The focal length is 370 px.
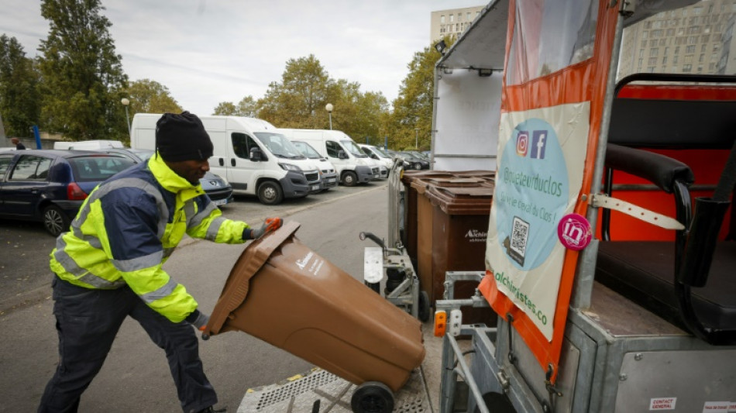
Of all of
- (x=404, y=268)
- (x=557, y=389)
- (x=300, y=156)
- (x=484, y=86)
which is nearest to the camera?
(x=557, y=389)

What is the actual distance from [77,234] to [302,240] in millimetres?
5022

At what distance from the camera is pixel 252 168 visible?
35.3 feet

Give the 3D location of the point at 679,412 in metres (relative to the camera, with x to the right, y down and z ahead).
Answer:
(0.92, 0.61, 1.10)

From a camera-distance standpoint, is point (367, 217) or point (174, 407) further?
point (367, 217)

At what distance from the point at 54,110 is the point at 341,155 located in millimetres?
21283

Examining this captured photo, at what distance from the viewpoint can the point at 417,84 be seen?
74.8ft

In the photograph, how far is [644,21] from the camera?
1766 mm

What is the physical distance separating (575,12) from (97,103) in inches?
1200

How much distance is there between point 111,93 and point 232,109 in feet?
82.7

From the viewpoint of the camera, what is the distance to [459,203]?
2.90 metres

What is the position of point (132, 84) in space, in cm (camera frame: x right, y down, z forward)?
(-2547, -1317, 4016)

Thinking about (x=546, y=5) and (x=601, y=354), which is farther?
(x=546, y=5)

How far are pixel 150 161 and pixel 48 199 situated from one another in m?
6.69

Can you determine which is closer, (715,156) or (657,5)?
(657,5)

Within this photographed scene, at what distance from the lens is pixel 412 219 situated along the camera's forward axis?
471 centimetres

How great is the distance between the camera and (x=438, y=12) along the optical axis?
3137 inches

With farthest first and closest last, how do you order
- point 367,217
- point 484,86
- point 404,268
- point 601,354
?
1. point 367,217
2. point 484,86
3. point 404,268
4. point 601,354

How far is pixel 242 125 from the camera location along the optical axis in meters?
10.7

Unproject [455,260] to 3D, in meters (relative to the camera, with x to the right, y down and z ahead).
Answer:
(0.72, 0.45, 3.08)

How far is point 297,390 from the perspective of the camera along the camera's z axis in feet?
8.91

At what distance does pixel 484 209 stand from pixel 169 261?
517 centimetres

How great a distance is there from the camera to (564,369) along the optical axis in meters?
1.23
